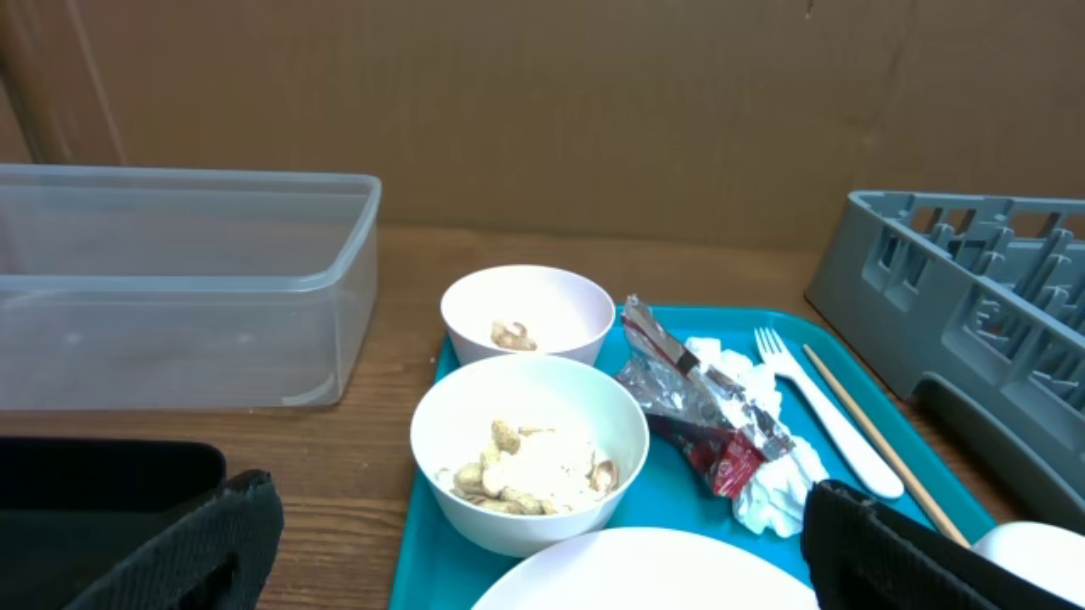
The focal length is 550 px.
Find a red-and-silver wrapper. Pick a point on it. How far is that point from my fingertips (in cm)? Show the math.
Where the fingertips would meet: pixel (539, 501), depth ≈ 9.5 cm
Red-and-silver wrapper: pixel (729, 438), depth ≈ 28.0 cm
Ahead = object depth − fingertip depth = 28.0 − 9.5 = 18.5 cm
Right of the fingertips ≈ 9.5 cm
Down from the fingertips ≈ 3.3 cm
Total distance = √(ahead² + right² + down²) = √(18.5² + 9.5² + 3.3²) = 21.1 cm
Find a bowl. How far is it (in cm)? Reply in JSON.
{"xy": [526, 388], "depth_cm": 32.7}
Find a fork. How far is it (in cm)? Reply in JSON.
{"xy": [865, 460], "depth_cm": 32.6}
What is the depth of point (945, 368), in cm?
36.1
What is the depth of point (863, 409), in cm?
37.0
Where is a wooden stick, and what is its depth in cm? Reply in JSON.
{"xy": [928, 505], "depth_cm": 30.2}
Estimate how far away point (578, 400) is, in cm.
32.3
